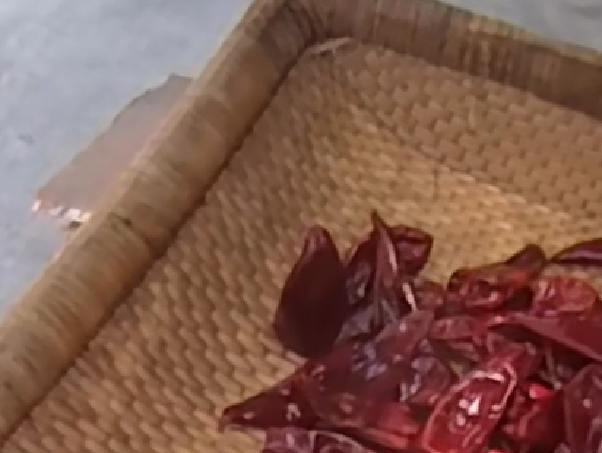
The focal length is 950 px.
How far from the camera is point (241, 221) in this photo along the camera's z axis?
1.939 feet

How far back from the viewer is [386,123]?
0.666 meters

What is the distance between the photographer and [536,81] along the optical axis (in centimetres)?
60.1

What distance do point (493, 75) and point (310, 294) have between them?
0.195 meters

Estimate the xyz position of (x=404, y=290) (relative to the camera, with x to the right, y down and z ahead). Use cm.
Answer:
(6.3, 3.9, 57.6)

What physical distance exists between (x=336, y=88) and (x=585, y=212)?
0.188m

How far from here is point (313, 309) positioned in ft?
1.776

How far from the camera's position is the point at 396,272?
0.582m

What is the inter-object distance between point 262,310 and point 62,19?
154.9 centimetres

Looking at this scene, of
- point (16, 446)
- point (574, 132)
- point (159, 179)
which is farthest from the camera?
point (574, 132)

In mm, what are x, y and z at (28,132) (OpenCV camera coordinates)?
(-472, -162, 1664)

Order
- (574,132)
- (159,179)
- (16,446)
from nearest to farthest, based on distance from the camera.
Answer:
(16,446)
(159,179)
(574,132)

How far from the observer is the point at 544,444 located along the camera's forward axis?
0.501 m

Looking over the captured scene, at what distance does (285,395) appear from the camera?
0.555 m

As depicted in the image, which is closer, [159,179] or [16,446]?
[16,446]

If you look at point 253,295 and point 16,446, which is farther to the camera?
point 253,295

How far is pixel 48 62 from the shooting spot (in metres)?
1.830

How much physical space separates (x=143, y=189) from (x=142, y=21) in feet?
5.404

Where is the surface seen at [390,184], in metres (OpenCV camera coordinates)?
(0.062, -0.028, 0.657)

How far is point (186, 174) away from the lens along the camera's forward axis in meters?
0.559

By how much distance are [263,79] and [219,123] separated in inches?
1.81

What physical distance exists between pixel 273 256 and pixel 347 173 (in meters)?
0.087
